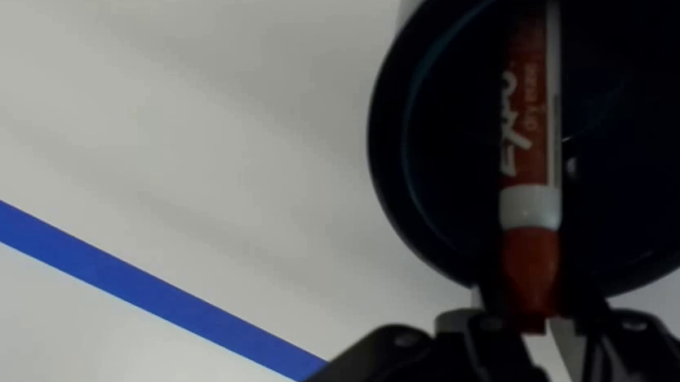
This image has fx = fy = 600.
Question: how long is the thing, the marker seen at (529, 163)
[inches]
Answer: 3.2 inches.

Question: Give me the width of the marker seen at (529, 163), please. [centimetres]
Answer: About 1.4 centimetres across.

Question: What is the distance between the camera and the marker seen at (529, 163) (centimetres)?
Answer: 14.3 centimetres or so.

